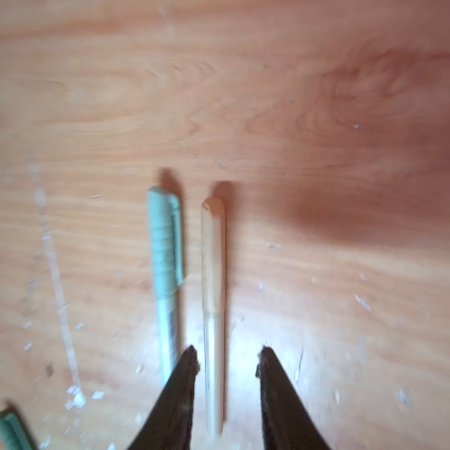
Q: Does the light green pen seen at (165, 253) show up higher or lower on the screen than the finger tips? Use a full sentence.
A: The light green pen seen at (165, 253) is higher in the shot.
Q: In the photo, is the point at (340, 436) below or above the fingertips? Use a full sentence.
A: The point at (340, 436) appears below the fingertips in the photo.
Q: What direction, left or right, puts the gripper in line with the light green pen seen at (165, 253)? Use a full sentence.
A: To grasp the light green pen seen at (165, 253), the jaws have to slide left.
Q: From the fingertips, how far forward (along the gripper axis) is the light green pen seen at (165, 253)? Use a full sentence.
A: The along-axis distance from the fingertips to the light green pen seen at (165, 253) works out to 56 mm.
